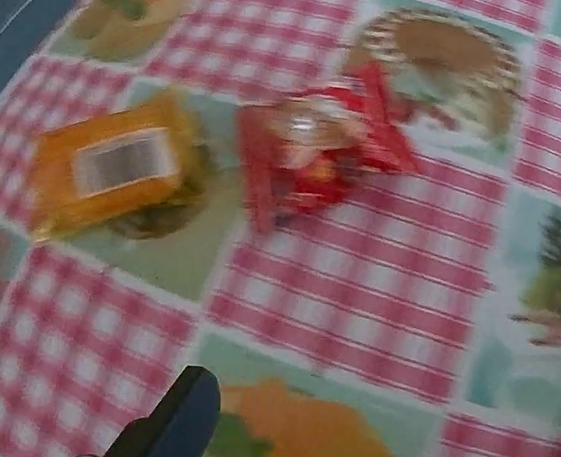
Along the viewing direction, how far away is the surface at 57,391 in inches? Answer in a sentence.
Answer:
The depth is 8.3 inches.
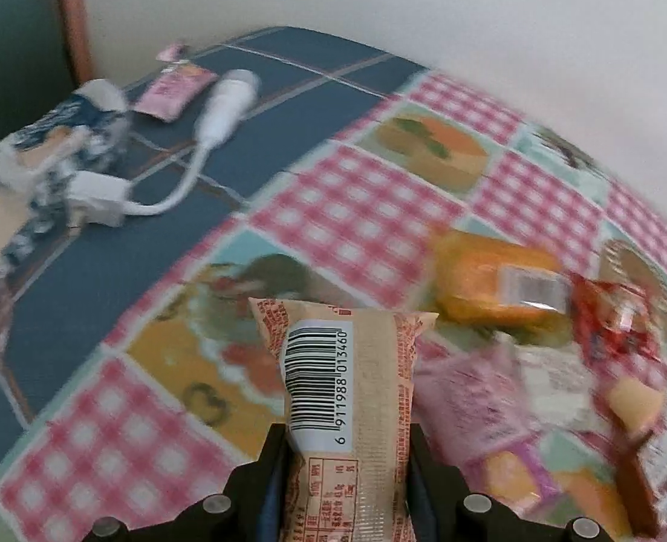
Along the viewing direction, how far away is the surface at 601,498 in inches? Answer in a sentence.
Answer:
The depth is 6.3 inches.
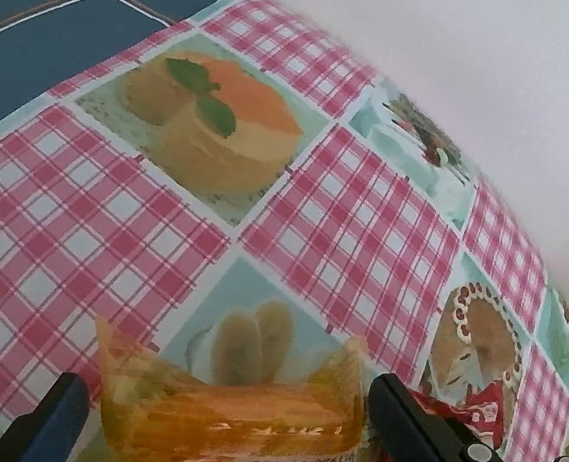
Along the viewing direction, how far away is the surface at 139,126 in inches? Answer in a sentence.
Answer:
The depth is 6.8 inches.
